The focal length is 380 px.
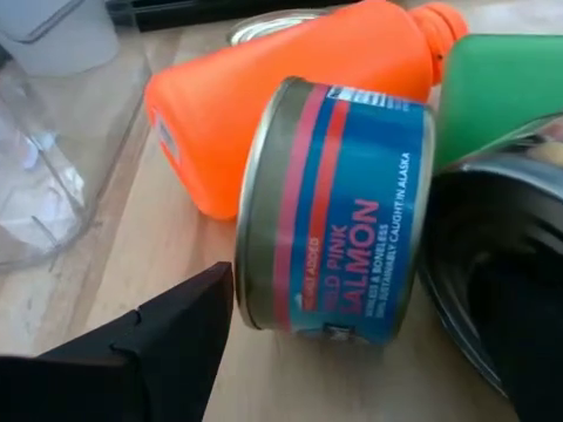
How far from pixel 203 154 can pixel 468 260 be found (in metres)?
0.100

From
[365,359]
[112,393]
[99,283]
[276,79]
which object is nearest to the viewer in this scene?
[112,393]

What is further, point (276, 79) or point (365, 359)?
point (276, 79)

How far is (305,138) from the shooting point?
3.68 inches

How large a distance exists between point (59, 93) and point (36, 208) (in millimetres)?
165

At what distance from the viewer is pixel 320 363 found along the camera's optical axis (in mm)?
134

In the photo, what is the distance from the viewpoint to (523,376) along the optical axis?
3.02 inches

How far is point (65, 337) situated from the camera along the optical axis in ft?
0.516

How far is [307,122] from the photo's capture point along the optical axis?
0.096 meters

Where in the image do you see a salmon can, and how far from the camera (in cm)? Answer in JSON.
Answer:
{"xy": [329, 222], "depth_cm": 9.0}

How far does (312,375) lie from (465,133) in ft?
0.320

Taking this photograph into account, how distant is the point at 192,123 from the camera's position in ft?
0.475

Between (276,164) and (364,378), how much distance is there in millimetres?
83

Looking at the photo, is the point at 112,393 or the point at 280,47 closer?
the point at 112,393

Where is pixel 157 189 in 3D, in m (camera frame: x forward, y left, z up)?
(0.220, 0.069, 0.012)

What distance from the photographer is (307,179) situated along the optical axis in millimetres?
91

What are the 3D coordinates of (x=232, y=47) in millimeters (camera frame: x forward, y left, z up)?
(168, 21, 71)

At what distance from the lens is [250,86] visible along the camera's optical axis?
15.1cm
